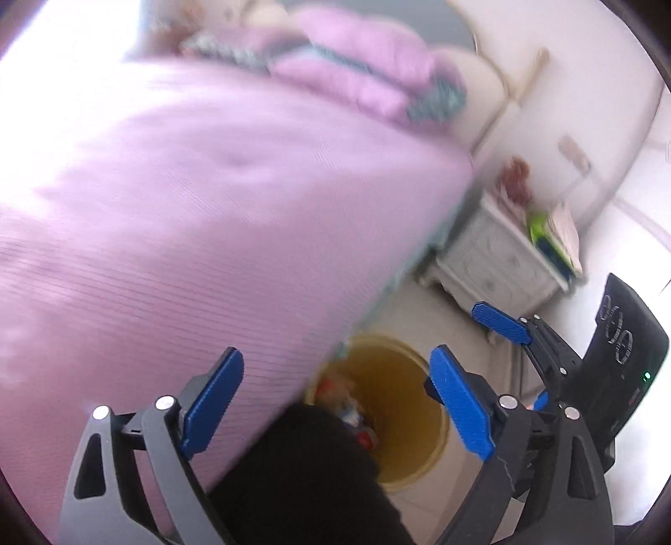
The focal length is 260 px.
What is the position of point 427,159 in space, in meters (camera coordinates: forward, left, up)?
(0.527, -0.209, 0.281)

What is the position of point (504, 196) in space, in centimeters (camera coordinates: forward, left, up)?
(88.4, -70.6, 35.4)

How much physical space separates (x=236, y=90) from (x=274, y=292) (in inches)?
22.71

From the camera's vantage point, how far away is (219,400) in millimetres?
82

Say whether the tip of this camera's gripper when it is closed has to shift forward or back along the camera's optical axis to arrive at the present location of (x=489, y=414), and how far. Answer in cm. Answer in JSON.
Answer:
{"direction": "back", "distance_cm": 6.6}

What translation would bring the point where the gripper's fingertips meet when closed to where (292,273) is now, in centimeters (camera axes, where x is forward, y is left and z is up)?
(5.1, 3.1, 3.9)

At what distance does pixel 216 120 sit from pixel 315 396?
1.772ft

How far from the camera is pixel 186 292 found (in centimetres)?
12.5

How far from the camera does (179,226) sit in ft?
0.480

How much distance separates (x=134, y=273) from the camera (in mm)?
112

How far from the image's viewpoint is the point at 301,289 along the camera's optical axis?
0.181 metres

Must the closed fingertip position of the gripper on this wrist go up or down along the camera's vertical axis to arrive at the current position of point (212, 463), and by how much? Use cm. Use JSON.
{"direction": "down", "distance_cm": 6.4}

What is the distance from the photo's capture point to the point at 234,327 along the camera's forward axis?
13.6 centimetres

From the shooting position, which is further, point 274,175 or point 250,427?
point 274,175

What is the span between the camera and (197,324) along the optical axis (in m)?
0.120

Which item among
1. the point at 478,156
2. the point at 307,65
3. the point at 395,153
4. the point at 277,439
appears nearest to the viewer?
the point at 277,439

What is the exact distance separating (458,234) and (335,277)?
880 millimetres

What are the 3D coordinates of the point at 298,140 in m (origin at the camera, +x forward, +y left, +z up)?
(0.318, 0.054, 0.194)

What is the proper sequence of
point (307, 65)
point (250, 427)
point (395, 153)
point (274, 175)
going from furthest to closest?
point (307, 65), point (395, 153), point (274, 175), point (250, 427)

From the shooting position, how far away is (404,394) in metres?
0.521

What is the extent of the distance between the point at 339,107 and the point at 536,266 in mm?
859

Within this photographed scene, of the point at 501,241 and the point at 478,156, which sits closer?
the point at 501,241

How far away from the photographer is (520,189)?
2.791 ft

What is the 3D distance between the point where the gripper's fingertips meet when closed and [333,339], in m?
0.071

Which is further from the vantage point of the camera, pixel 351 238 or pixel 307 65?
pixel 307 65

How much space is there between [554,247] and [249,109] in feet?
3.304

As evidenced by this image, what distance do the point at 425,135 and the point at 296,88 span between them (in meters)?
0.449
